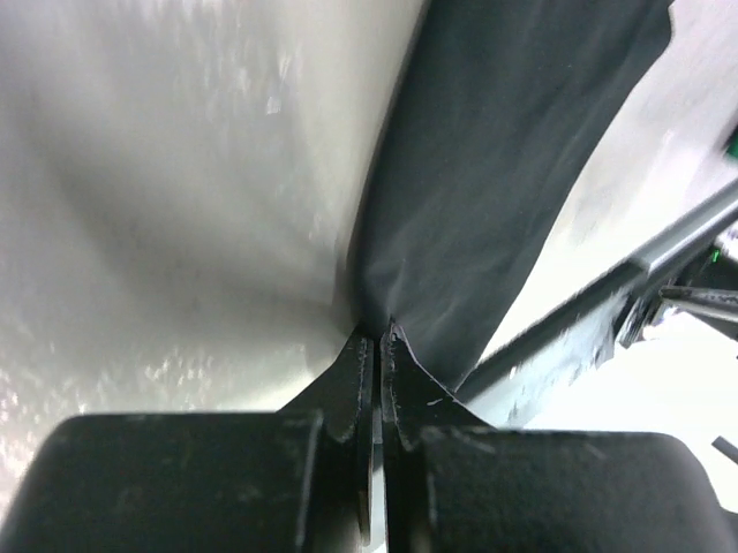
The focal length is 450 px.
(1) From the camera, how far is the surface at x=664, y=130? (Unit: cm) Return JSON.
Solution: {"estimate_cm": 20.7}
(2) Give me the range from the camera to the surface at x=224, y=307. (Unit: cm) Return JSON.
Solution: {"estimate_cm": 10.7}
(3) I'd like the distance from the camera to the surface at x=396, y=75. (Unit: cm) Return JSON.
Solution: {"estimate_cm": 9.8}
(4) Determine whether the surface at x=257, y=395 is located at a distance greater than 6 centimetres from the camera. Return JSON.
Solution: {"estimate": true}
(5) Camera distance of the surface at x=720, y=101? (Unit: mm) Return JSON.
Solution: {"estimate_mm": 229}
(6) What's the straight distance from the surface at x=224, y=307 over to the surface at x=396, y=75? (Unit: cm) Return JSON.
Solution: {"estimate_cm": 6.6}
